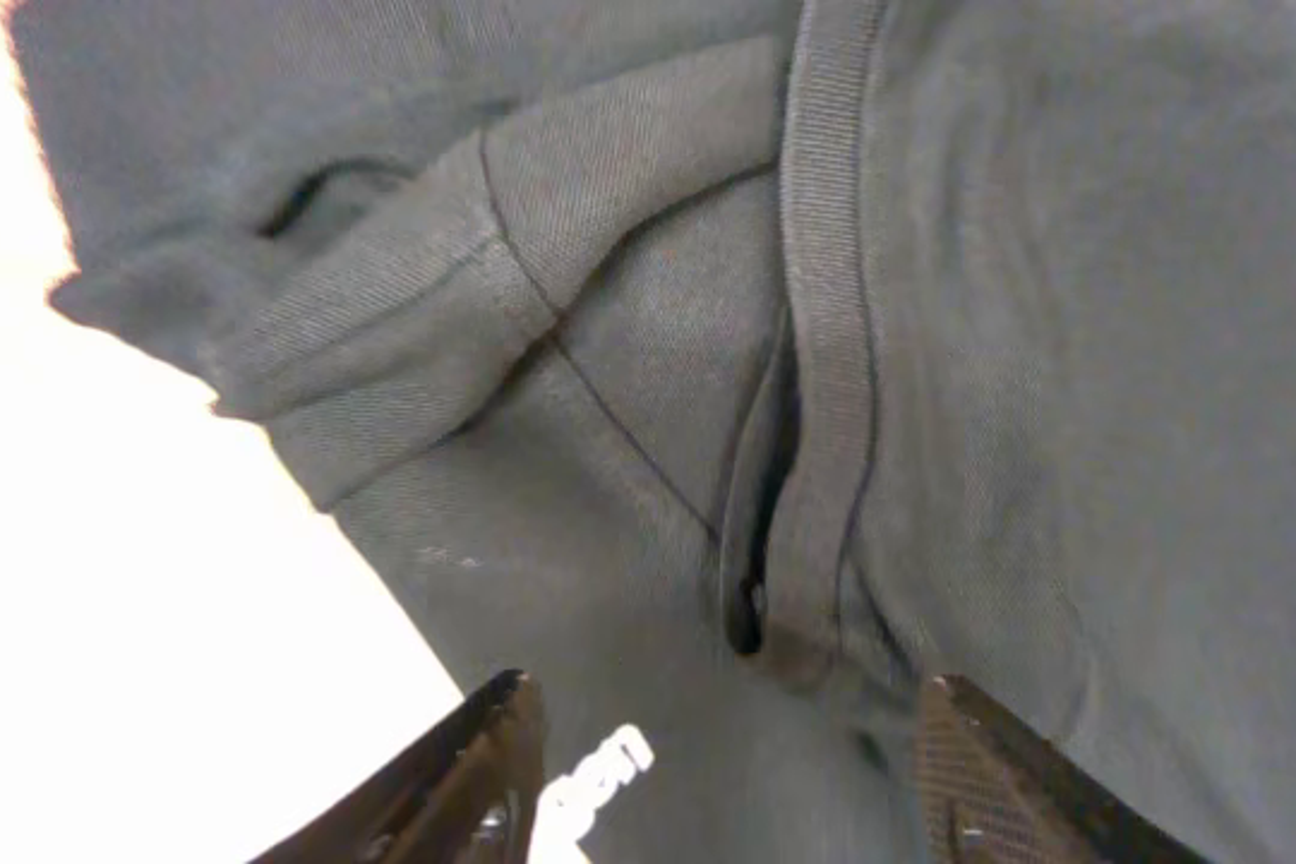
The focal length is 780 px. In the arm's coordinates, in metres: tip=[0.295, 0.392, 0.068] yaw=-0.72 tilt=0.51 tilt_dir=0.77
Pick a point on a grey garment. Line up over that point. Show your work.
Grey garment: pixel (1105, 265)
Going straight down, the gripper lands at: (711, 618)
Error right in the picture ~ 0.089 m
Error up in the picture ~ 0.081 m
Picture right, in the arm's axes = (cos(yaw), sin(yaw)) = (cos(-0.72), sin(-0.72)) = (0.752, -0.659)
Picture up, in the arm's axes = (-sin(yaw), cos(yaw)) = (0.659, 0.752)
Move = error right * picture right + error up * picture up = 0.089 * (0.752, -0.659) + 0.081 * (0.659, 0.752) = (0.120, 0.002) m
Target = tip + move = (0.295, 0.392) + (0.120, 0.002) = (0.415, 0.394) m
Distance to move = sqrt(0.120**2 + 0.002**2) = 0.120 m
Lined up already (within 0.02 m)? 0.120 >= 0.02, so no
